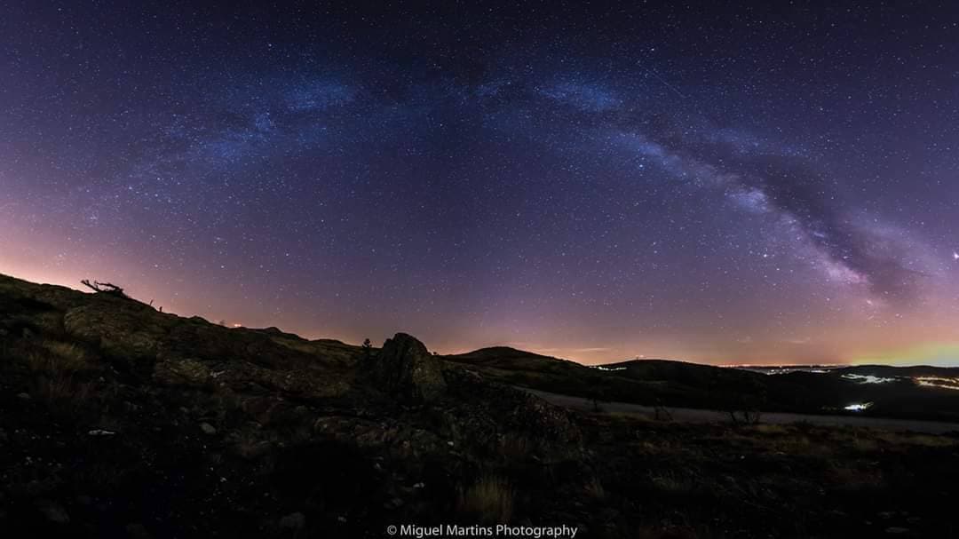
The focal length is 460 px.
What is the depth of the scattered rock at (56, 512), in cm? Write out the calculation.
Edges: (39, 507), (69, 517)
True span ≈ 36.5 cm
Span in the image = √((69 - 39)² + (517 - 507)²) = 32 px
Depth = focal length × true span / span in the image = 460 × 36.5 / 32 = 524.7 cm
